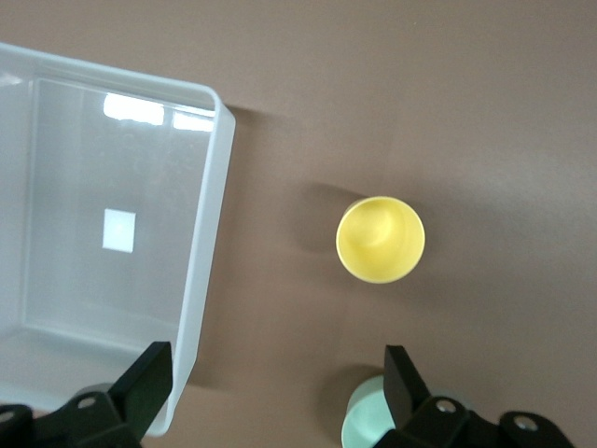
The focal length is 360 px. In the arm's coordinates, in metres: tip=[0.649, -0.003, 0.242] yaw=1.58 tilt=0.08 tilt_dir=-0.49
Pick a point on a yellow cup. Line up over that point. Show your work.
Yellow cup: at (380, 235)
Spot straight below the gripper: (300, 249)
Error right in the image ≈ 0.088 m
Error up in the image ≈ 0.016 m
Image right, in the arm's axes = (cos(yaw), sin(yaw)) = (cos(1.58), sin(1.58)) = (-0.009, 1.000)
Image up, in the arm's axes = (-sin(yaw), cos(yaw)) = (-1.000, -0.009)
Move = error right * image right + error up * image up = 0.088 * (-0.009, 1.000) + 0.016 * (-1.000, -0.009) = (-0.017, 0.088) m
Target = tip + move = (0.649, -0.003) + (-0.017, 0.088) = (0.632, 0.085) m
Length of the move = sqrt((-0.017)^2 + 0.088^2) = 0.090 m
Lined up to begin with (within 0.02 m)? 0.090 >= 0.02, so no
